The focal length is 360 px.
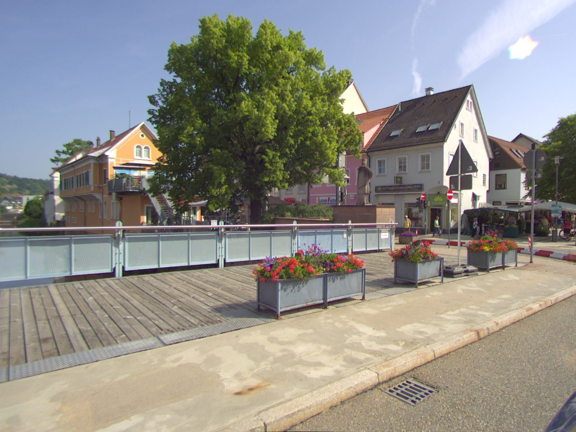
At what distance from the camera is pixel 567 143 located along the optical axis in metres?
27.7

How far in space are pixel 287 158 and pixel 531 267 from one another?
1347 cm

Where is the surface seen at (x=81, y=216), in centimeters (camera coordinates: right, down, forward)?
(-2999, 1, 5314)

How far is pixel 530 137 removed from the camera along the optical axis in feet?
188

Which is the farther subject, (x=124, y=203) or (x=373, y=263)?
(x=124, y=203)

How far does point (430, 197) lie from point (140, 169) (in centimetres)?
2925

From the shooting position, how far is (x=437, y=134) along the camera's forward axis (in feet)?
99.9

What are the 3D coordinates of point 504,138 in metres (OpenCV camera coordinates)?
(27.49, -9.49, 44.19)

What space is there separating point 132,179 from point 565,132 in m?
36.2

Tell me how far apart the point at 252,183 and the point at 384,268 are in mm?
12246

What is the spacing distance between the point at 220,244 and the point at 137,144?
39879 mm

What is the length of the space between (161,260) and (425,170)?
27.1 metres

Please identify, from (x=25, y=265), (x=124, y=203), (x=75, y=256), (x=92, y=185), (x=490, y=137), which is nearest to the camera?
(x=25, y=265)

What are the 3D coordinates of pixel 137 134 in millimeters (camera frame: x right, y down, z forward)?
(-18132, -9467, 43840)

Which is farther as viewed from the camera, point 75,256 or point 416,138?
point 416,138

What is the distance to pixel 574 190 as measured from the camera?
2653 cm

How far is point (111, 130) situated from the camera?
166ft

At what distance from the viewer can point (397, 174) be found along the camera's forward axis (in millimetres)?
32398

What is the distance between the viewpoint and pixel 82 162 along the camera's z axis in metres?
46.2

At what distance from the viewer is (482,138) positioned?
3499 cm

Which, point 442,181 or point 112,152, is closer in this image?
point 442,181

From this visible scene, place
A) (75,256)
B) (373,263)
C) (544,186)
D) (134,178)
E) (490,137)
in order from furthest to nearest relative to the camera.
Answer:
(490,137) → (134,178) → (544,186) → (373,263) → (75,256)

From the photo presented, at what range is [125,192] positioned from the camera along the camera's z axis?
3760 centimetres
